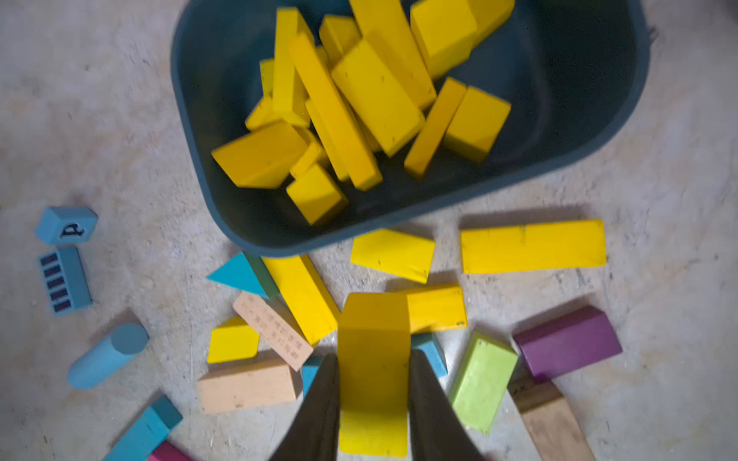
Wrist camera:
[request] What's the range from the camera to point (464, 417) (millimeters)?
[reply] Approx. 189 millimeters.
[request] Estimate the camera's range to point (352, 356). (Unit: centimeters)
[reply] Approx. 8.2 centimeters.
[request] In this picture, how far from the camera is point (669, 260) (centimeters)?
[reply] Approx. 17.8 centimeters.
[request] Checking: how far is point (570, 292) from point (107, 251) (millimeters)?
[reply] Approx. 411 millimeters.
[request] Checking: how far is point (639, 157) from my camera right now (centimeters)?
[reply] Approx. 17.9 centimeters.
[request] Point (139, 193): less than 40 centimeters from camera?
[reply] Yes.
